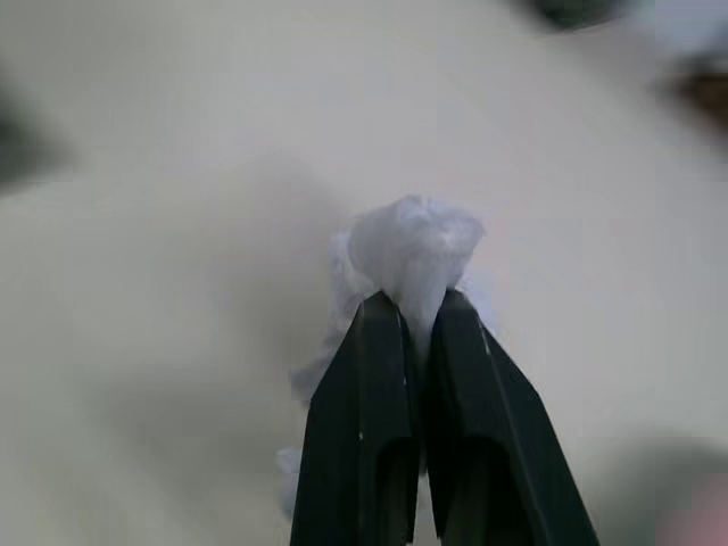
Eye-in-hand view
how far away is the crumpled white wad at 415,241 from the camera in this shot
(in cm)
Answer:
About 8.1 centimeters
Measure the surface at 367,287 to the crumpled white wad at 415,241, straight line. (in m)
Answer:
About 0.021 meters
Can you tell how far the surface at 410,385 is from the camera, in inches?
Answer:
About 2.5 inches
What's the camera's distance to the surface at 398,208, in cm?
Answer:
About 9.0 centimeters
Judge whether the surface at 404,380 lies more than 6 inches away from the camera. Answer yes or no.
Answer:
No
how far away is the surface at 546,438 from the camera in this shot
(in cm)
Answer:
About 6.1 centimeters
